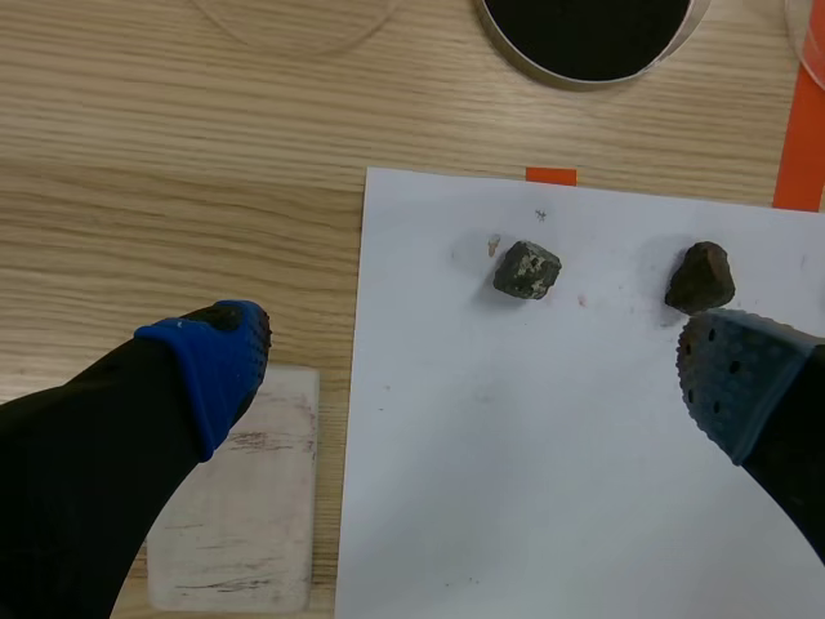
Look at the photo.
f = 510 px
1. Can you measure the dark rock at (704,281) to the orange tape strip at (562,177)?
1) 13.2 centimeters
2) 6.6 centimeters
2) 6.6 centimeters
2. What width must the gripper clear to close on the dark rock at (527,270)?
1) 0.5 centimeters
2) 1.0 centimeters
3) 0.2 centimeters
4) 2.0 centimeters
4) 2.0 centimeters
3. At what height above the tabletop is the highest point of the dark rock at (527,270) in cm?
2.1 centimeters.
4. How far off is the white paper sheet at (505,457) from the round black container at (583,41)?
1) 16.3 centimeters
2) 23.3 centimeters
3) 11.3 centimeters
1) 16.3 centimeters
